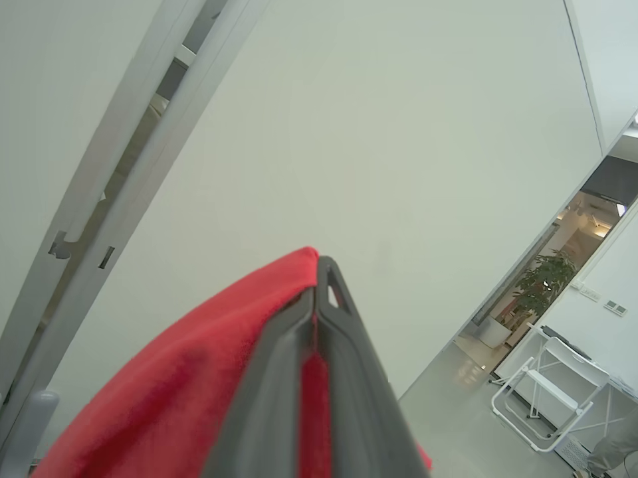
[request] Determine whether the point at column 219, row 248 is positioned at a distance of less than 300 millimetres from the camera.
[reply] No.
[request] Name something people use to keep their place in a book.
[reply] A bookmark
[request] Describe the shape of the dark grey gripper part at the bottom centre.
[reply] It is long and narrow, tapering toward the top.
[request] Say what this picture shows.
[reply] A tilted view of a room shows a gripper holding red fabric in front of a large white panel, with a white folding chair and a potted plant in the background.
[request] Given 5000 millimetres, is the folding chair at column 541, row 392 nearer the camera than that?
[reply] Yes.
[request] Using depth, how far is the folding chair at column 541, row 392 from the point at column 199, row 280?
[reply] 2892 millimetres.
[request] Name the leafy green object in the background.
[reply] It is a potted plant.
